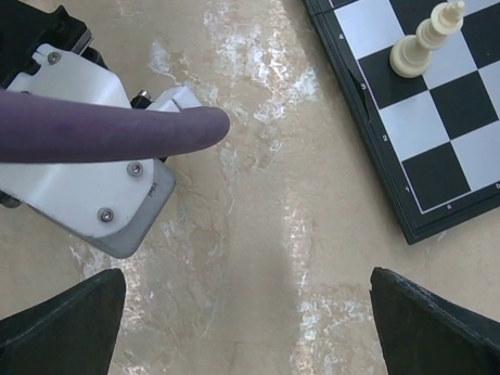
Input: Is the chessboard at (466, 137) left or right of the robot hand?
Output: The chessboard at (466, 137) lies to the gripper's right.
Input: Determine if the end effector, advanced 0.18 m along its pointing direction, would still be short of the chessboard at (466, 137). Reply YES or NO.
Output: NO
